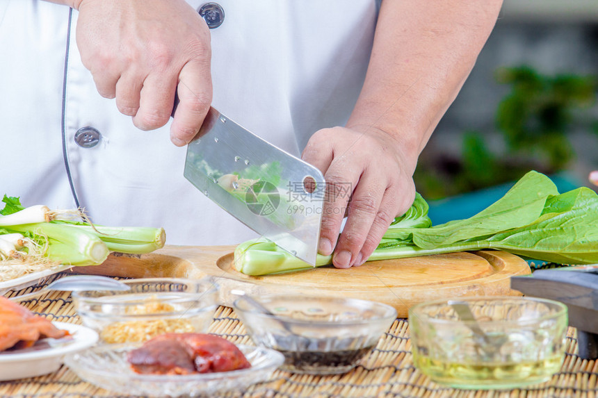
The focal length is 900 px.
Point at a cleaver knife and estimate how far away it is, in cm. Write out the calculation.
Pixel: (258, 184)
Edge pixels: (197, 134), (319, 234)
Apparent size = √((319 − 197)² + (234 − 134)²) = 158 px
True size ≈ 14.8 cm
Depth = focal length × true size ÷ apparent size = 900 × 14.8 ÷ 158 = 84.3 cm
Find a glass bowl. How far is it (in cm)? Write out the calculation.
Pixel: (316, 329)
Edge pixels: (243, 322), (382, 333)
Apparent size = √((382 − 243)² + (333 − 322)²) = 139 px
True size ≈ 9.3 cm
Depth = focal length × true size ÷ apparent size = 900 × 9.3 ÷ 139 = 60.2 cm
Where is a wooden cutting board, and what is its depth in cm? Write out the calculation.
Pixel: (330, 280)
Edge pixels: (73, 269), (528, 273)
Apparent size = √((528 − 73)² + (273 − 269)²) = 455 px
True size ≈ 44.8 cm
Depth = focal length × true size ÷ apparent size = 900 × 44.8 ÷ 455 = 88.6 cm
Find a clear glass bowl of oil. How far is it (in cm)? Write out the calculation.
Pixel: (488, 341)
Edge pixels: (411, 342), (564, 340)
Apparent size = √((564 − 411)² + (342 − 340)²) = 153 px
True size ≈ 9.7 cm
Depth = focal length × true size ÷ apparent size = 900 × 9.7 ÷ 153 = 57.1 cm
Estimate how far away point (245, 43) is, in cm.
105.0
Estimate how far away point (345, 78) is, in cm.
113.8
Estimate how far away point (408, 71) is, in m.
1.029
